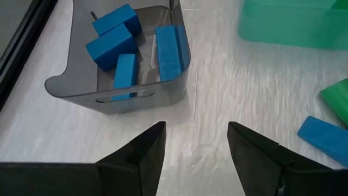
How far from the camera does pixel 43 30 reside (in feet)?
0.982

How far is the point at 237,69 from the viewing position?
24.2 cm

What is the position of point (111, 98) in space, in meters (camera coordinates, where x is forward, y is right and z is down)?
(0.186, -0.068, -0.002)

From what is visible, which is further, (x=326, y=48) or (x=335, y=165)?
(x=326, y=48)

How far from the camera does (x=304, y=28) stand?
21.3cm

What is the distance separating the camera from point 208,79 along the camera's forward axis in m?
0.240

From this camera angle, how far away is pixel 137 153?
0.222 feet

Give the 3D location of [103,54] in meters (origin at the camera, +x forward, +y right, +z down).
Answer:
(0.229, -0.094, -0.059)

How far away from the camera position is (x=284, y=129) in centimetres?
20.8

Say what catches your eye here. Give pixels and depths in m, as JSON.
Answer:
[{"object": "green tray", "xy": [294, 24], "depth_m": 0.211}, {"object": "blue block", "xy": [323, 138], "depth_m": 0.192}]

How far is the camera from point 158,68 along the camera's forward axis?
0.228 meters

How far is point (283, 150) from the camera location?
0.219 ft

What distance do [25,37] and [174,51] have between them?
0.247 metres

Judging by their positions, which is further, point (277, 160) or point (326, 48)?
point (326, 48)

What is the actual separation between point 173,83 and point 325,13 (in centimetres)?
18.5

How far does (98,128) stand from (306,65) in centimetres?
29.0

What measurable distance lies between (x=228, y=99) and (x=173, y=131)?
0.267 ft

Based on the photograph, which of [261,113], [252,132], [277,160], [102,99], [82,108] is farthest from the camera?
[82,108]
